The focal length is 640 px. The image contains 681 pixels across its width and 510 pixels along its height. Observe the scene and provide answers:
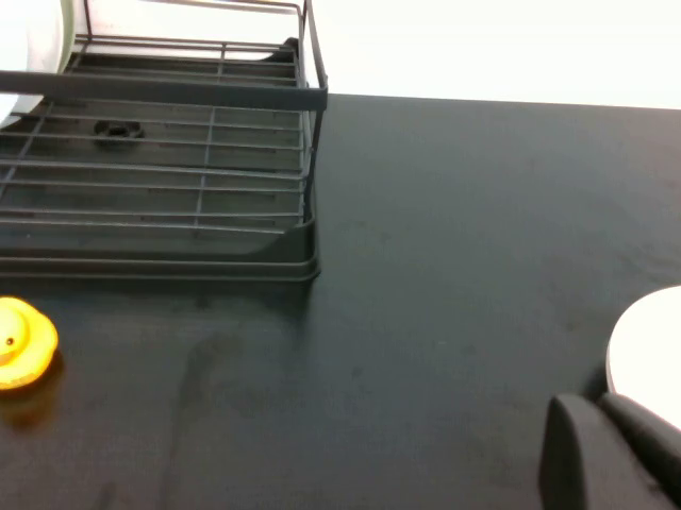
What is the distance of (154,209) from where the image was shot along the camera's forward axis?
17.63 inches

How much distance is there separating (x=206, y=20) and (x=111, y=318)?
34.2cm

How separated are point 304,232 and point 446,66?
0.304 meters

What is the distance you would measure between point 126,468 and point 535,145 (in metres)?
0.448

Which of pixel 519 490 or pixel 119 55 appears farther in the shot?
pixel 119 55

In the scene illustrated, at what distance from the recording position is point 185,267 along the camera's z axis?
16.40 inches

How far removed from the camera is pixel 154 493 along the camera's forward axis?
1.007 feet

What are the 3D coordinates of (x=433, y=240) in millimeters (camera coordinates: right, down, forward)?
(70, -21, 472)

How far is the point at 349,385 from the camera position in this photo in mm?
366

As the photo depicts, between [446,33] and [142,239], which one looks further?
[446,33]

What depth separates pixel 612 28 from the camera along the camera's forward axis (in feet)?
2.084

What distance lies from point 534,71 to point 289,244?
37.0cm

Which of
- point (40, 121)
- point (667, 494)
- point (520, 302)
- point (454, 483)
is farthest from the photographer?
point (40, 121)

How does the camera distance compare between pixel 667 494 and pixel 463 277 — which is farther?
pixel 463 277

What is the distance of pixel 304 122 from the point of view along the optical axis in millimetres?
535

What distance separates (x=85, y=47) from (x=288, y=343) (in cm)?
38.9

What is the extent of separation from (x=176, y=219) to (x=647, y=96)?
52.0 centimetres

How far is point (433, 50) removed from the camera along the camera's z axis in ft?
2.076

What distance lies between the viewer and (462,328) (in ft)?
1.341

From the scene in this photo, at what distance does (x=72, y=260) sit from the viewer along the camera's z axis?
0.407m

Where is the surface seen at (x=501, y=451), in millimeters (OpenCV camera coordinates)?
(87, 97, 346)

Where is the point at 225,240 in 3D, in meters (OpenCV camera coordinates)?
(-0.075, -0.019, 0.430)

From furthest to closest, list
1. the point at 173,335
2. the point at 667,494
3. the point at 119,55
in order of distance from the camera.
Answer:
the point at 119,55 → the point at 173,335 → the point at 667,494
